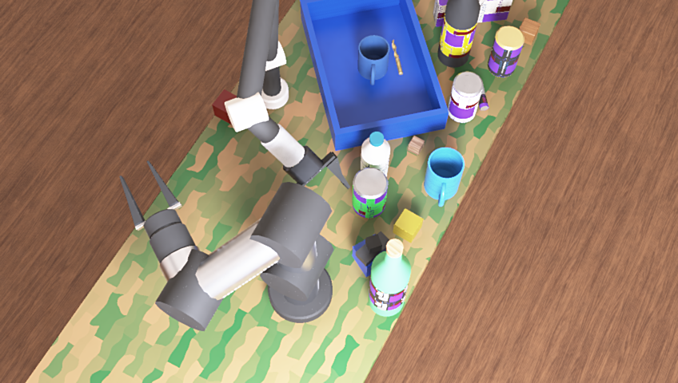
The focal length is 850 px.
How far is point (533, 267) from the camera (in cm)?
274.0
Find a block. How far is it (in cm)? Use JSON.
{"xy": [529, 30], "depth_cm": 204.9}
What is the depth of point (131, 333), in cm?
177.1
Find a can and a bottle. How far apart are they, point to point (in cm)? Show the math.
Can: pixel (464, 96), depth: about 188.2 cm
Bottle: pixel (375, 152), depth: about 180.5 cm
Gap in the image plane: about 23.7 cm
Depth gap = 188.2 - 180.5 = 7.7 cm
Distance = sqrt(gap in the image plane^2 + depth gap^2) = sqrt(23.7^2 + 7.7^2) = 24.9 cm
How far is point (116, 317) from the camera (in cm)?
178.5
